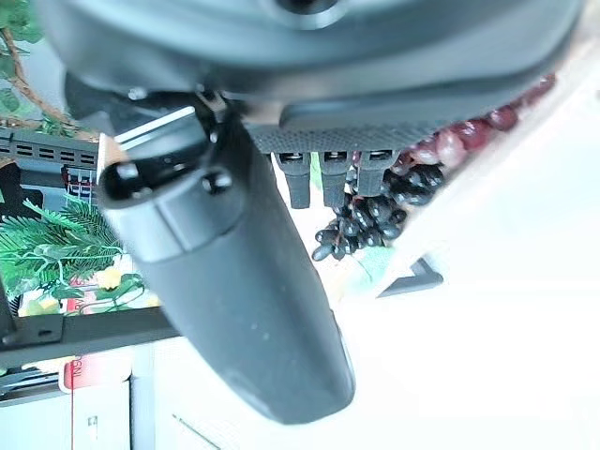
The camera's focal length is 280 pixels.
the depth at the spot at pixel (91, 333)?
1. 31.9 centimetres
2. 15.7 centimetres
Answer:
1
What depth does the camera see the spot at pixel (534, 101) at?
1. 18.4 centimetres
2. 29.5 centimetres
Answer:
1
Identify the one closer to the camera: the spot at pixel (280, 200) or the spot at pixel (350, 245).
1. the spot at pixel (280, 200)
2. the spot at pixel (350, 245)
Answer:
1
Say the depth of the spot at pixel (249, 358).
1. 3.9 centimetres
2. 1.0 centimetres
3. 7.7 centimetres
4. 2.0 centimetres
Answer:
3
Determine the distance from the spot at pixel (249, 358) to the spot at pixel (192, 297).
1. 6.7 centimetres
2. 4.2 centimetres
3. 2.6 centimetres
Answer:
3
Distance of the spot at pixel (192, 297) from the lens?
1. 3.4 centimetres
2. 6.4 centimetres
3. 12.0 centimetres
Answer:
2
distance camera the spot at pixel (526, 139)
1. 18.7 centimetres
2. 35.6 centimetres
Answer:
1
